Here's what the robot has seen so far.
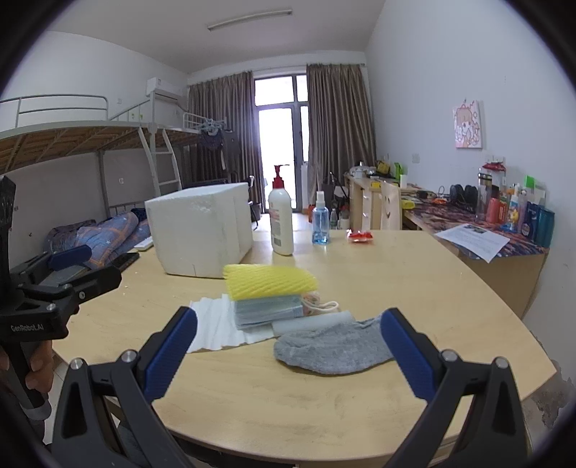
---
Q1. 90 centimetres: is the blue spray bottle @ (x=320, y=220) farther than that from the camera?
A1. No.

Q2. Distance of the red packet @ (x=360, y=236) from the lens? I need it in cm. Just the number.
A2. 52.8

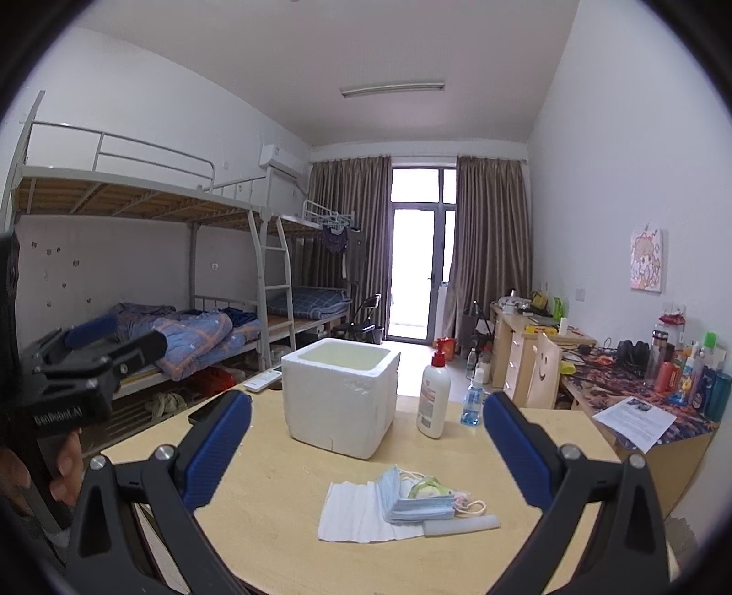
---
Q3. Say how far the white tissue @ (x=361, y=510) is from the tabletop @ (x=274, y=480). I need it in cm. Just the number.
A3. 14.2

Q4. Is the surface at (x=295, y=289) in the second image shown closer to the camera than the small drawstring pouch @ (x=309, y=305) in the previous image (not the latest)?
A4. No.

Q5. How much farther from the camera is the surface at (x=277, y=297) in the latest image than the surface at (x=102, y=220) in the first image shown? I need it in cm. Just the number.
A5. 160.8

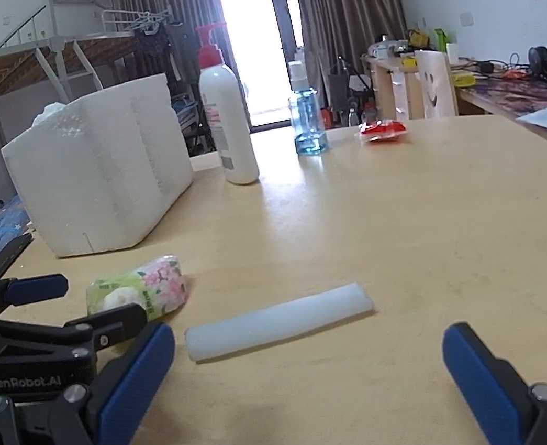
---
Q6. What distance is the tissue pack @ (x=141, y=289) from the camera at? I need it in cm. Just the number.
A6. 19.8

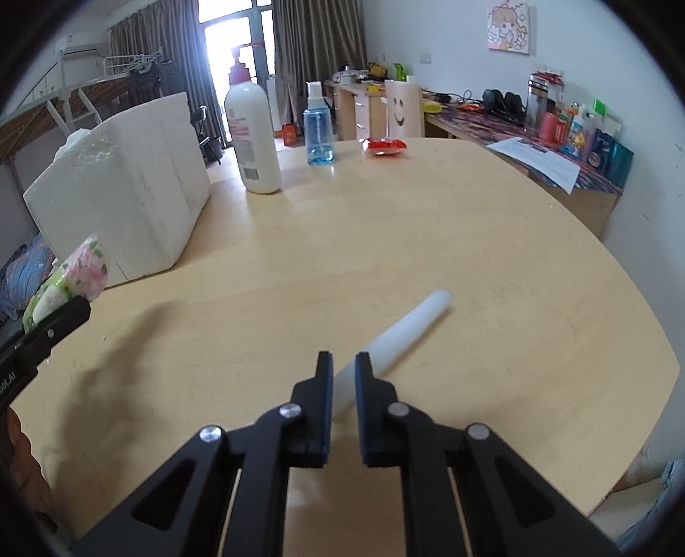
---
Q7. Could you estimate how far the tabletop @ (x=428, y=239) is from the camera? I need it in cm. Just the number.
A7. 22.5

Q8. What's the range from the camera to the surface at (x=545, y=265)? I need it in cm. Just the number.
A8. 19.7

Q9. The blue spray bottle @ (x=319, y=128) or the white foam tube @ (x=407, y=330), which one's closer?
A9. white foam tube

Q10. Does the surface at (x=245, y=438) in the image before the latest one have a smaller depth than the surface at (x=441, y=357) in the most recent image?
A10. Yes.

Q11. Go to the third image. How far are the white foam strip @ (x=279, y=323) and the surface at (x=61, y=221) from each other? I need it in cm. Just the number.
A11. 29.2

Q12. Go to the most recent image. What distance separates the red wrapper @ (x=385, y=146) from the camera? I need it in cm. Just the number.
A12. 35.1

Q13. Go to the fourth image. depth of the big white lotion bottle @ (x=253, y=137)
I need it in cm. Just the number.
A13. 24.2

